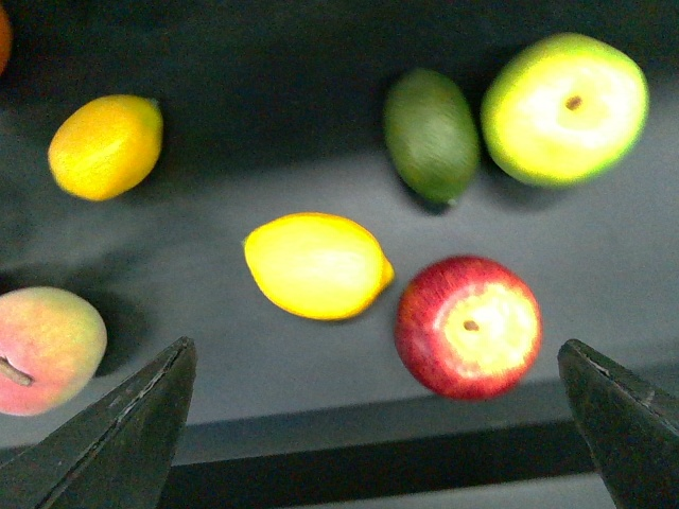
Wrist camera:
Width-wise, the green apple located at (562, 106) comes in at 0.081 m.
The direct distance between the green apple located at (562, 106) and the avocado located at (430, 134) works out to 0.070 m.
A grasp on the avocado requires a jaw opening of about 0.052 m.
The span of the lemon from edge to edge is 0.077 m.
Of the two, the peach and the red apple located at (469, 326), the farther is the peach.
